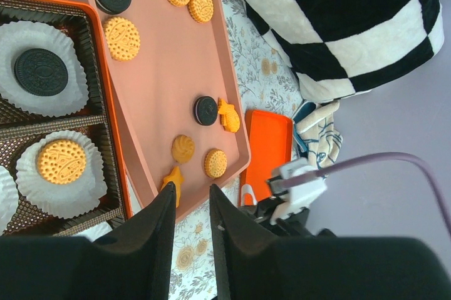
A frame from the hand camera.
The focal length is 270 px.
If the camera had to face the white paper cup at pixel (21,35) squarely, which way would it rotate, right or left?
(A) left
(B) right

A

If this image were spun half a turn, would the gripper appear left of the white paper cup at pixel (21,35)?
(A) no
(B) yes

B

